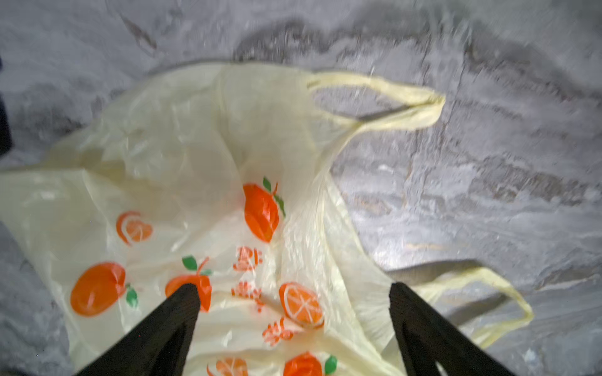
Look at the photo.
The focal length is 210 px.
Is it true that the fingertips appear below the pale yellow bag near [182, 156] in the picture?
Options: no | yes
yes
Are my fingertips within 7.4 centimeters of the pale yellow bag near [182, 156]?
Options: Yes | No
No
